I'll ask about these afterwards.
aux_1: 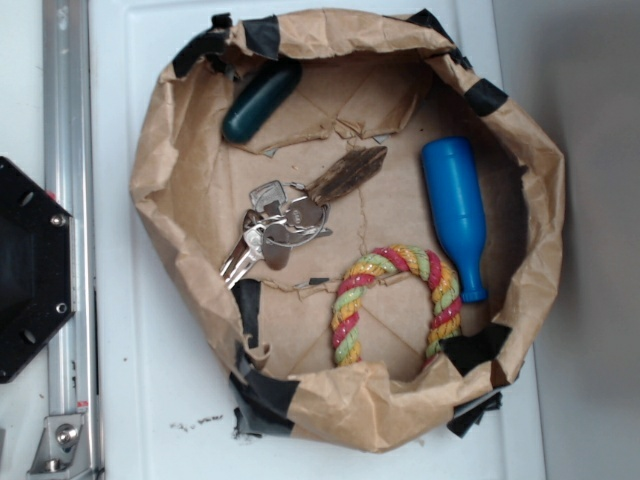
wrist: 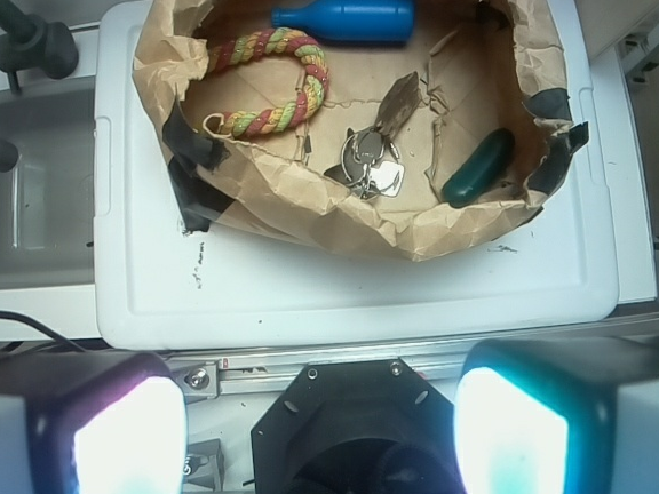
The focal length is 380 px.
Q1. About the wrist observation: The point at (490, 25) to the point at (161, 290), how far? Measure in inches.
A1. 12.9 inches

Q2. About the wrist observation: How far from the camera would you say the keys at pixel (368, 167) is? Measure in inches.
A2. 11.5 inches

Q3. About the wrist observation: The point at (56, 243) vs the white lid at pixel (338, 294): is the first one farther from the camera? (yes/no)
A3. yes

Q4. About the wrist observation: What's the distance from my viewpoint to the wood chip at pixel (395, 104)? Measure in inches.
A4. 11.1 inches

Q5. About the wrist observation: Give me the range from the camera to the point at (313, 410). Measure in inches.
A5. 10.1 inches

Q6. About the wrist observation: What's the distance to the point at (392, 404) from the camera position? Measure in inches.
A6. 10.1 inches

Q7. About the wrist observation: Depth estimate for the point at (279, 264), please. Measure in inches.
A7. 11.4 inches

